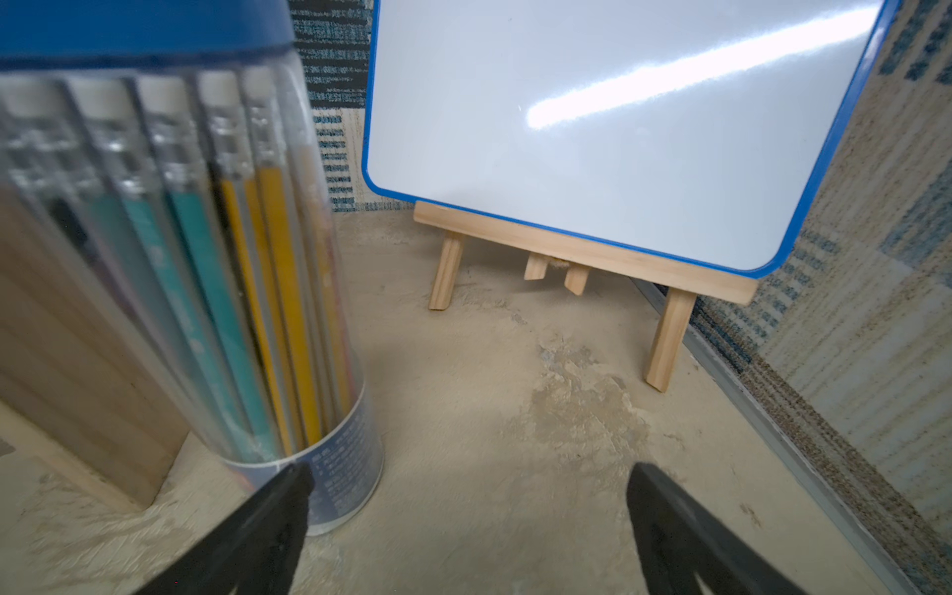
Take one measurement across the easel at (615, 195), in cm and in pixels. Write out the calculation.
True size ≈ 28.2 cm
Endpoints: (384, 195), (815, 195)
Size in the image = 815 − 384 = 431 px
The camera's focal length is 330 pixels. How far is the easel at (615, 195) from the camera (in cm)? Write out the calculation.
Distance from the camera = focal length × true size ÷ size in the image = 330 × 28.2 ÷ 431 = 21.6 cm
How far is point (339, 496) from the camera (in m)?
0.16
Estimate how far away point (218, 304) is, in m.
0.08
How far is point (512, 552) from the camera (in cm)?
17.0
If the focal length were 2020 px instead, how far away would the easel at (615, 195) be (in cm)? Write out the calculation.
Distance from the camera = focal length × true size ÷ size in the image = 2020 × 28.2 ÷ 431 = 132.2 cm
